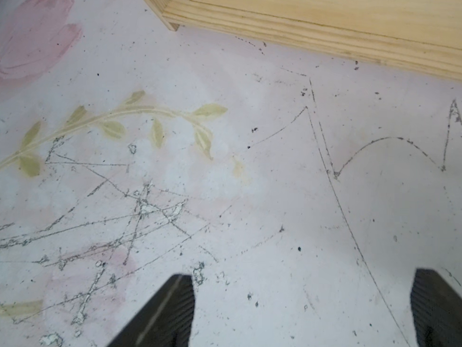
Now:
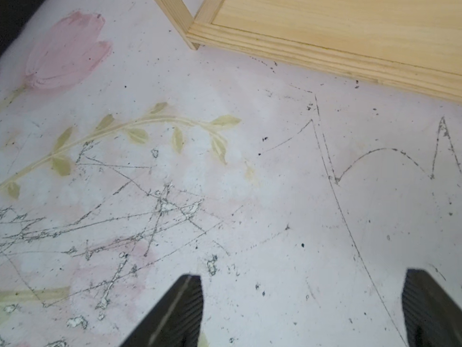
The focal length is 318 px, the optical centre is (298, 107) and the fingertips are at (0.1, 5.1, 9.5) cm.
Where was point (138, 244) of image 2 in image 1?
[116, 251]
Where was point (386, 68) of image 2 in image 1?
[389, 46]
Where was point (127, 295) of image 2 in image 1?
[106, 309]
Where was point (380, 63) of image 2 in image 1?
[383, 40]
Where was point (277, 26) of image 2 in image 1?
[264, 1]
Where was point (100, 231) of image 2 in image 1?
[74, 237]
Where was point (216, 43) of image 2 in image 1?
[197, 23]
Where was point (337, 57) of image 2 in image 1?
[334, 35]
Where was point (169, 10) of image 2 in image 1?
out of view
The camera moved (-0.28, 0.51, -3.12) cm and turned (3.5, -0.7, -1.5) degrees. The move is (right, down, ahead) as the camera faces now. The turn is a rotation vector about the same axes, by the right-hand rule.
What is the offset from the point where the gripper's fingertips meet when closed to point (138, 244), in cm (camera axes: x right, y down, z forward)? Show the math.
Same point in image 1: (116, 251)
Lens distortion: small
Corrected for the turn = (116, 251) rotated by (-3.5, 0.7, 1.5) degrees = (112, 269)
Disparity in x = 112 - 138 = -26 px
Pixels from centre = 112 - 298 = -186 px
Depth = (focal length · move right - pixels from centre · move ahead) / disparity = (318 · (-0.28) - (-186) · (-3.12)) / (-26) = (-89.04 - 580.32) / (-26) = -669.36 / (-26) = 25.7 cm
Right of the camera ≈ -13.0 cm
Down from the camera ≈ 10.3 cm
From the fingertips = (right, down, depth) - fingertips = (-13.0, 10.3, 25.7) - (0.1, 5.1, 9.5) = (-13.1, 5.2, 16.2) cm
Between the fingers? no
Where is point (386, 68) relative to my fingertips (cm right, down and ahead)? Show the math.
Same point in image 1: (389, 46)
Lens distortion: small
Corrected for the turn = (389, 46) rotated by (-3.5, 0.7, 1.5) degrees = (394, 68)
Disparity in x = 394 - 386 = 8 px, too small to triangulate
Depth ≈ 26.2 cm
Right of the camera ≈ 7.2 cm
Down from the camera ≈ -3.0 cm
From the fingertips = (right, down, depth) - fingertips = (7.2, -3.0, 26.2) - (0.1, 5.1, 9.5) = (7.1, -8.1, 16.7) cm
Between the fingers? no
